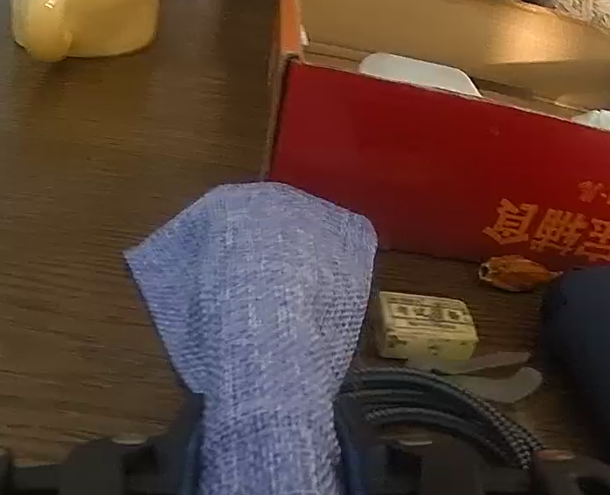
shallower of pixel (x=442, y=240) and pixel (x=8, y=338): Pixel (x=8, y=338)
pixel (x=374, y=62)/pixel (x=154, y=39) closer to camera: Pixel (x=374, y=62)
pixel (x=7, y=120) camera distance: 29.1cm
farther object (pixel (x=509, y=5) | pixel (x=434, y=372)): Pixel (x=509, y=5)
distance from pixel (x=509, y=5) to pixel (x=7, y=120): 32.8cm
